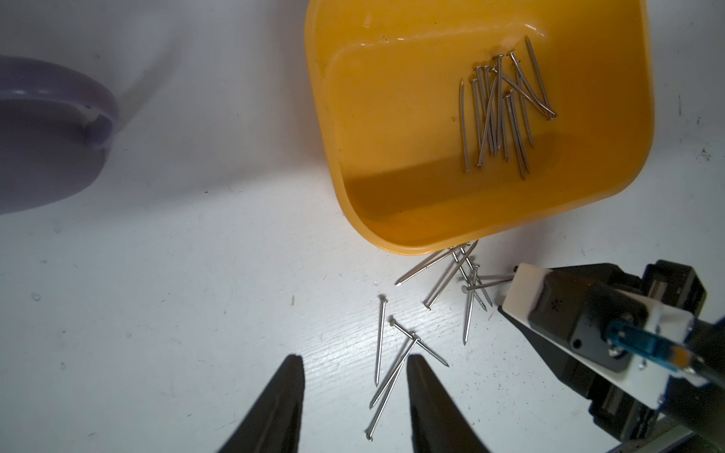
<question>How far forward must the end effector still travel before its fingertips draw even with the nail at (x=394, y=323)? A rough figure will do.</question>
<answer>98mm</answer>
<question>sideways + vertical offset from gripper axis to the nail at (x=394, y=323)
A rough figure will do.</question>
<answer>31mm to the right, 86mm down</answer>
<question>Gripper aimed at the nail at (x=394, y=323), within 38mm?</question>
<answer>nope</answer>
